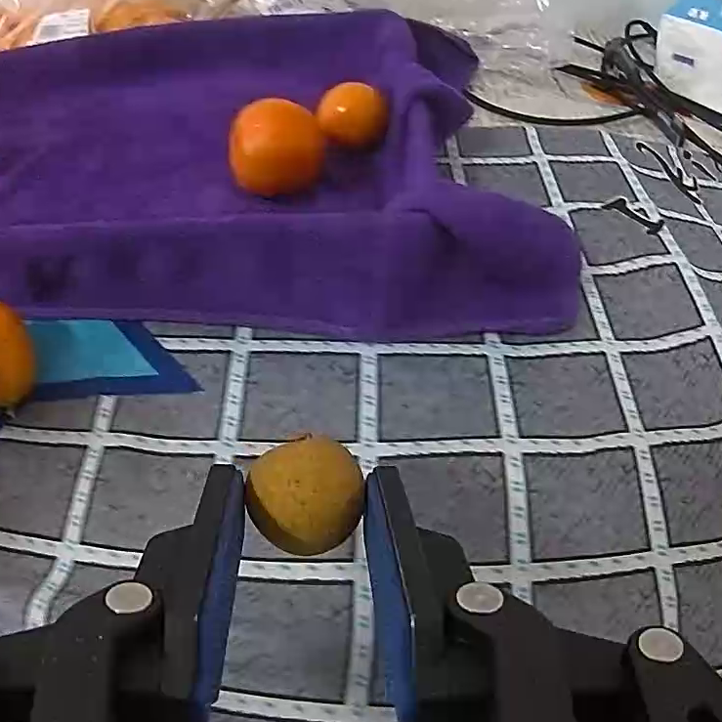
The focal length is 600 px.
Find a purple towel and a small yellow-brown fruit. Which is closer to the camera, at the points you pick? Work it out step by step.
Purple towel: pixel (348, 264), depth: about 19.2 cm
Small yellow-brown fruit: pixel (304, 485), depth: about 10.8 cm
Depths: 10.8 < 19.2
Closer to the camera: small yellow-brown fruit
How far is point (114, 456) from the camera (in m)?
0.178
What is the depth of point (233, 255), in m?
0.195
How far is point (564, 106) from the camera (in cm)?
31.2
